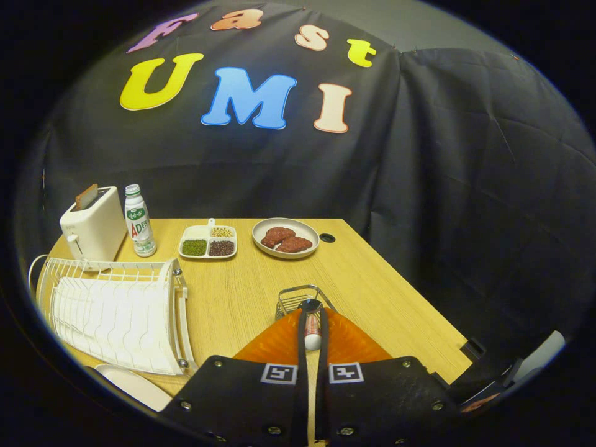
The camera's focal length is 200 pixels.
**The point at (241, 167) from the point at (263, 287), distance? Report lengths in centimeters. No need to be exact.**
56 cm

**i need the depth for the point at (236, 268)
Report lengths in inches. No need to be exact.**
Maybe 18 in.

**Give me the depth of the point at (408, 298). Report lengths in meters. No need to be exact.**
I'd estimate 0.39 m.

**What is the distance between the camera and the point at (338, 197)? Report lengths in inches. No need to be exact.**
Maybe 38 in.

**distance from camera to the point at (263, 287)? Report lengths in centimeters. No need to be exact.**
Around 40 cm.

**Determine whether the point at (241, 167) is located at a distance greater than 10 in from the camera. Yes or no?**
Yes

